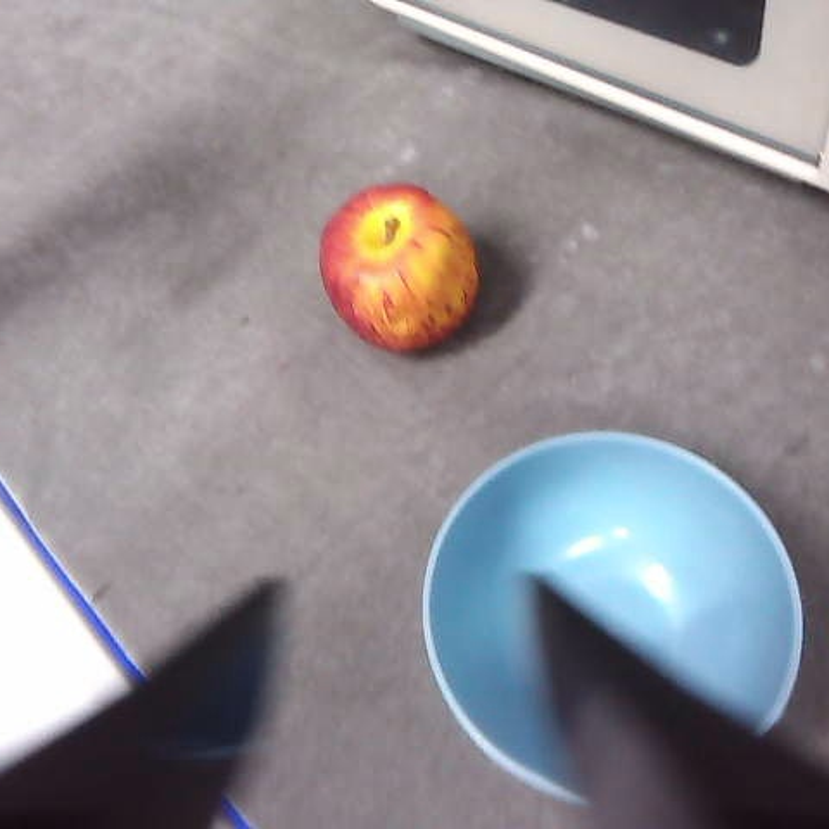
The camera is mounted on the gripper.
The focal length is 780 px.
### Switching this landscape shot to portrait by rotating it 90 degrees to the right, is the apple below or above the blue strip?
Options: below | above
below

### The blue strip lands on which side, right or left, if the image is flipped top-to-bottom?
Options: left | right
left

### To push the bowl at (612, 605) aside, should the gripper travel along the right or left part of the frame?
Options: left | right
right

